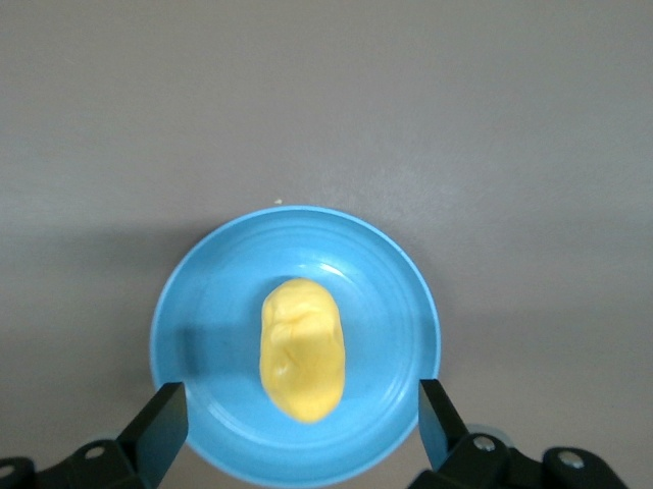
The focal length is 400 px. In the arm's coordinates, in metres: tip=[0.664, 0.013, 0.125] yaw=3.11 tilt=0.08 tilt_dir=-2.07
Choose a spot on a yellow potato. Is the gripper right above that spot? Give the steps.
Yellow potato: pixel (302, 343)
Where the gripper would land: (305, 341)
Gap right in the image ≈ -0.002 m
Gap up in the image ≈ -0.001 m
Image right, in the arm's axes = (cos(yaw), sin(yaw)) = (cos(3.11), sin(3.11)) = (-1.000, 0.032)
Image up, in the arm's axes = (-sin(yaw), cos(yaw)) = (-0.032, -1.000)
Move = gap right × image right + gap up × image up = -0.002 × (-1.000, 0.032) + (-0.001) × (-0.032, -1.000) = (0.002, 0.001) m
Goal = tip + move = (0.664, 0.013) + (0.002, 0.001) = (0.666, 0.014) m
Distance to move = √(0.002² + 0.001²) = 0.002 m
Lined up (within 0.02 m)? 0.002 < 0.02, so yes
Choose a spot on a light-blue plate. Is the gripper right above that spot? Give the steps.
Light-blue plate: pixel (205, 341)
Where the gripper would land: (305, 341)
Gap right in the image ≈ -0.071 m
Gap up in the image ≈ -0.011 m
Image right, in the arm's axes = (cos(yaw), sin(yaw)) = (cos(3.11), sin(3.11)) = (-1.000, 0.032)
Image up, in the arm's axes = (-sin(yaw), cos(yaw)) = (-0.032, -1.000)
Move = gap right × image right + gap up × image up = -0.071 × (-1.000, 0.032) + (-0.011) × (-0.032, -1.000) = (0.071, 0.009) m
Goal = tip + move = (0.664, 0.013) + (0.071, 0.009) = (0.735, 0.022) m
Distance to move = √(0.071² + 0.009²) = 0.072 m
Lined up (within 0.02 m)? 0.072 ≥ 0.02, so no
